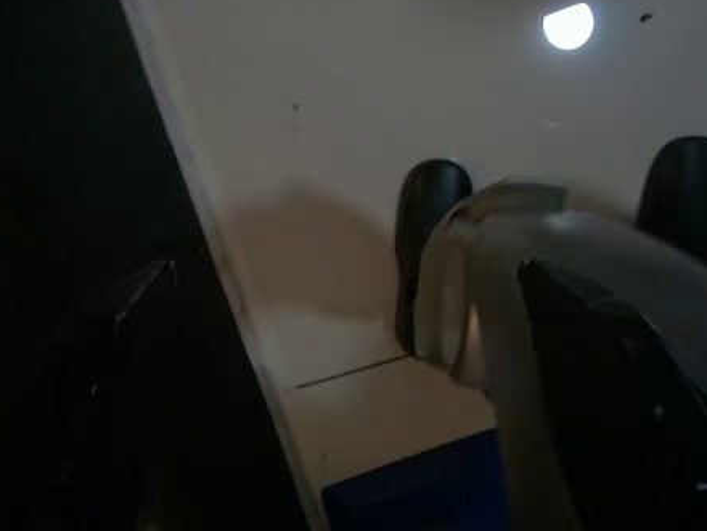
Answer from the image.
**Depth of the spot at pixel 563,469 from the viewer in centimeters? Reply in plain English.**
The z-distance from the camera to the spot at pixel 563,469 is 11.3 cm.

**I'd like to know the distance between the spot at pixel 706,166 and the spot at pixel 267,415. Give it in centimeters. Reply in plain English.**
The distance separating the spot at pixel 706,166 and the spot at pixel 267,415 is roughly 54.9 cm.

**ok so the spot at pixel 267,415 and the spot at pixel 343,375, which one is further away from the camera in this shot
Reply in plain English.**
When the spot at pixel 267,415 and the spot at pixel 343,375 are compared by camera distance, the farther is the spot at pixel 267,415.

**Looking at this photo, what's the depth of the spot at pixel 376,300 in centimeters? Reply in plain English.**
The distance from the camera to the spot at pixel 376,300 comes out to 66.0 cm.

**Please compute the straight-line distance between the spot at pixel 376,300 and the spot at pixel 563,469. Give it in centimeters. Reply in plain English.**
The straight-line distance between the spot at pixel 376,300 and the spot at pixel 563,469 is 54.7 cm.

